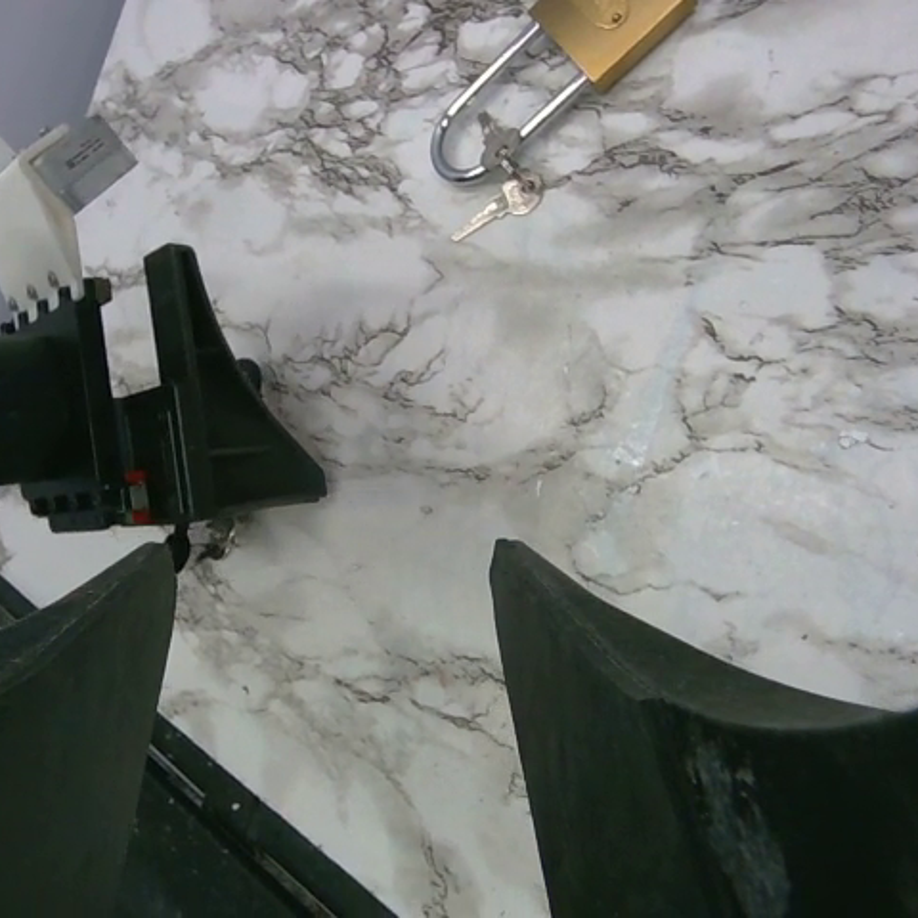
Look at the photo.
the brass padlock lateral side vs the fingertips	Right.
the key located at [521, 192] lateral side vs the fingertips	Right.
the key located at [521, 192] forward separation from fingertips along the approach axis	21.0 centimetres.
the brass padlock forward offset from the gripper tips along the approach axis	23.3 centimetres.
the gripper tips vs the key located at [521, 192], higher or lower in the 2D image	Lower.
